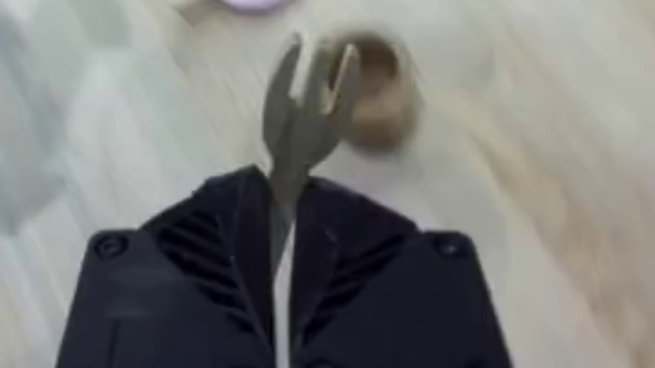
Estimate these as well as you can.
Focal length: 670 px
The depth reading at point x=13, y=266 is 45 cm.
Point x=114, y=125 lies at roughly 46 cm from the camera.
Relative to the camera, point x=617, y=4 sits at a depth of 44 cm.
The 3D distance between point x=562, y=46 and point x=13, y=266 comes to 39 cm.
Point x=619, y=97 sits 43 cm from the camera.
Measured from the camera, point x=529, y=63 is 44 cm away.
